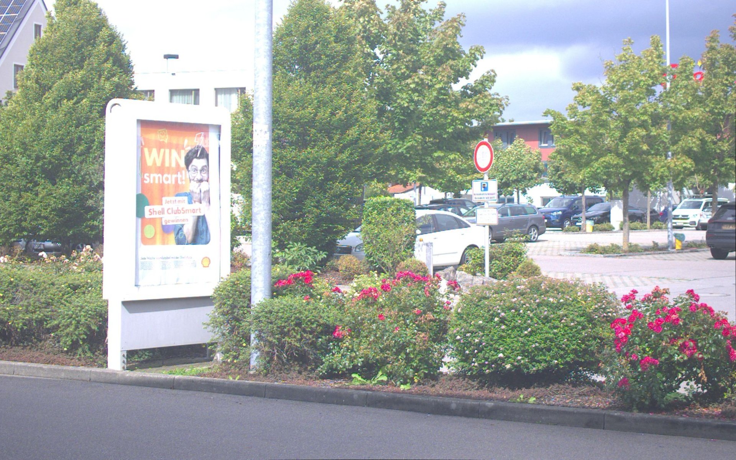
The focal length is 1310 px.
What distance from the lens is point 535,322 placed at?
10.2 m

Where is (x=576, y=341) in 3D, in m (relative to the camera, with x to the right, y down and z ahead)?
(1.64, 0.89, 10.20)

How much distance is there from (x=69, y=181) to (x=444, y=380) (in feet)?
75.7

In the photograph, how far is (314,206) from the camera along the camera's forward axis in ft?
87.9

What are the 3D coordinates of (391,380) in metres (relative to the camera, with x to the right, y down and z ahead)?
(0.21, 1.30, 11.07)

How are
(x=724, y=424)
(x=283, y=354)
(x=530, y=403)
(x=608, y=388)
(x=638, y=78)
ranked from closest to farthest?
(x=724, y=424), (x=530, y=403), (x=608, y=388), (x=283, y=354), (x=638, y=78)

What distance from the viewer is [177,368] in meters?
13.6

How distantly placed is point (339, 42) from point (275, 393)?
55.0 feet

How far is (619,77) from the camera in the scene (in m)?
38.8

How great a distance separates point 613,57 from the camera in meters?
40.2

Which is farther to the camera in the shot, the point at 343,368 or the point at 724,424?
the point at 343,368

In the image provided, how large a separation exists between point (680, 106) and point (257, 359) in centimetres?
2970

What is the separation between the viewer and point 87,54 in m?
32.9

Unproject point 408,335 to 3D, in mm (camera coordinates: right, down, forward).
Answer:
(356, 904, 10804)

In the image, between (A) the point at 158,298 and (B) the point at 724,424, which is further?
(A) the point at 158,298

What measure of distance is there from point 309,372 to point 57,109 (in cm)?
2285

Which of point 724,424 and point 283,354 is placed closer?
point 724,424

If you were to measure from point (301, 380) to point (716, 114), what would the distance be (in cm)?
3101

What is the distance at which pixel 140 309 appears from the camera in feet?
43.0

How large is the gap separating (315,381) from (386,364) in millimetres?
653

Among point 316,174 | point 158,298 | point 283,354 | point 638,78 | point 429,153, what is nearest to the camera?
point 283,354

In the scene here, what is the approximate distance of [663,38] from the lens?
133ft

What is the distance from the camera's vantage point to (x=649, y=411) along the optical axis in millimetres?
9317
